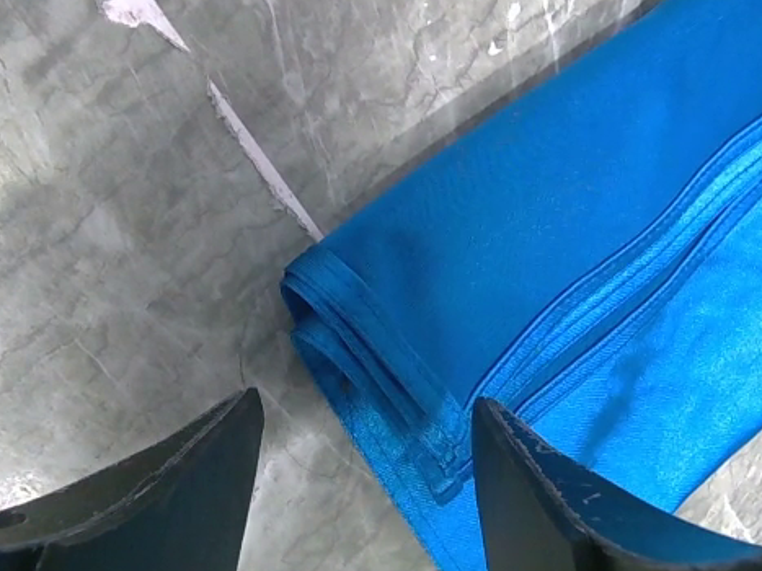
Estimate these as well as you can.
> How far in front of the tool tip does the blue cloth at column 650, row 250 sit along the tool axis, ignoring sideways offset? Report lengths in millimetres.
~65 mm
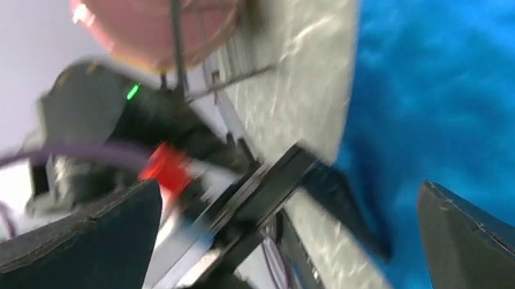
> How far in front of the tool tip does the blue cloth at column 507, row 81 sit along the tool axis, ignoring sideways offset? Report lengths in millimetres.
~66 mm
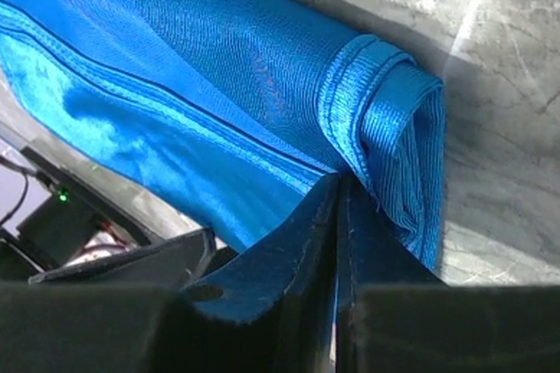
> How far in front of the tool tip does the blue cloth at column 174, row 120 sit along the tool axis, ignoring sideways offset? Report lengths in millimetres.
~37 mm
